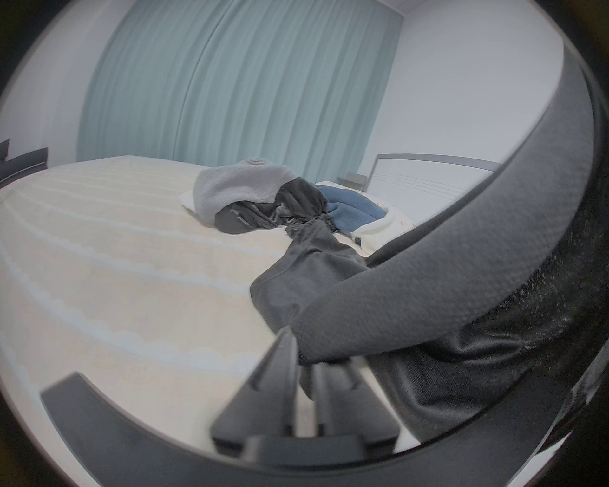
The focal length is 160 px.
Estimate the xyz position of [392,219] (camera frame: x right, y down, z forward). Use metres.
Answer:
(0.184, -0.049, 0.315)

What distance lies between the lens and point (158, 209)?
9.16 inches

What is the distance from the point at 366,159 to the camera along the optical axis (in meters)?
1.38

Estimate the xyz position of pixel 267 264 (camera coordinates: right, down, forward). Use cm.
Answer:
(-4.5, 2.7, 20.2)

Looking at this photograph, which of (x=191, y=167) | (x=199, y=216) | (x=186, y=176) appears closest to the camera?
(x=199, y=216)

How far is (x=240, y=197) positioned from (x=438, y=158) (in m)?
0.95

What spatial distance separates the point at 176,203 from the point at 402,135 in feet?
4.43

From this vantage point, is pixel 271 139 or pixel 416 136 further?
pixel 271 139

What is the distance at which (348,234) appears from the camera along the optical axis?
0.40m

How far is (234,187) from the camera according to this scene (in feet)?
0.79

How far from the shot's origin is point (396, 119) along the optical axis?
3.245 feet

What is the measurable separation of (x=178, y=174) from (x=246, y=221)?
530mm

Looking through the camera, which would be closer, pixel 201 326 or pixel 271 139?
pixel 201 326

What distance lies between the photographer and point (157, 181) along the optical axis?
37.0 centimetres

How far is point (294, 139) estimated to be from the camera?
128.3 centimetres

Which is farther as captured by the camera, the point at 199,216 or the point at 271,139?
the point at 271,139

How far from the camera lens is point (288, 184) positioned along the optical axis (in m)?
0.32

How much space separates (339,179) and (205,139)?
130.1cm

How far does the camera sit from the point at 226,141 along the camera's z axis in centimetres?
118.5

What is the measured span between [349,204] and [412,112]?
114.4cm

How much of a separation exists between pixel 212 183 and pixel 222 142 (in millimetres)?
1346

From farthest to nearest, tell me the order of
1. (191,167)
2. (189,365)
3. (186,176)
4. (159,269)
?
(191,167) → (186,176) → (159,269) → (189,365)

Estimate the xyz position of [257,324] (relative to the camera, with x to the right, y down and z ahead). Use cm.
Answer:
(-3.7, 6.6, 12.2)
